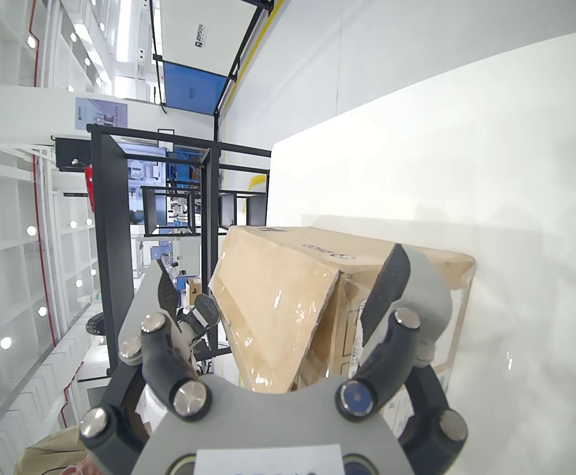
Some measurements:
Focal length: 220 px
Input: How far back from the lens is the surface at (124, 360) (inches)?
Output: 2.9 inches
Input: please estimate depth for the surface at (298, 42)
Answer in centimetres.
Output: 171.0 centimetres
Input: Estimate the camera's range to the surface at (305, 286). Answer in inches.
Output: 6.4 inches
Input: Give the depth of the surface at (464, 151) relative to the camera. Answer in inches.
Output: 8.3 inches
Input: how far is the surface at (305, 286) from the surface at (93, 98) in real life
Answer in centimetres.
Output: 485.8 centimetres
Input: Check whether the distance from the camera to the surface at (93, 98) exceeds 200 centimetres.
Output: yes
